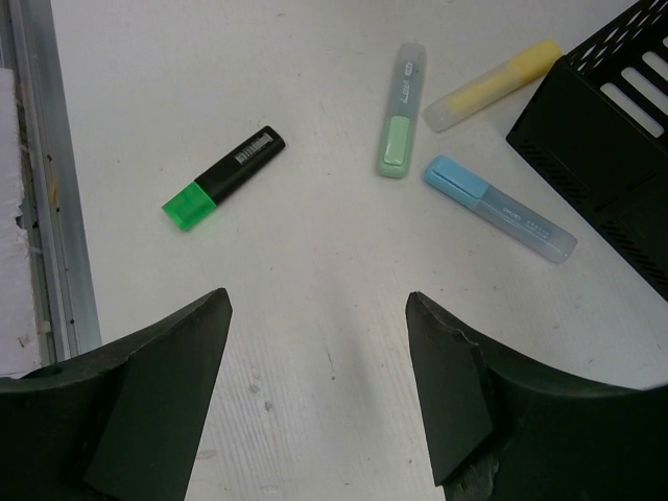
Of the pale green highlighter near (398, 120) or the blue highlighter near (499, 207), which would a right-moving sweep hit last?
the blue highlighter

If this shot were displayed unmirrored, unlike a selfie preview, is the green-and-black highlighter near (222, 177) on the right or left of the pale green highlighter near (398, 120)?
left

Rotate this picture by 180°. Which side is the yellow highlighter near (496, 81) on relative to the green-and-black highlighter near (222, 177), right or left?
left

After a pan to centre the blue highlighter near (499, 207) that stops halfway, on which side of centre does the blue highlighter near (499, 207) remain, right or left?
right

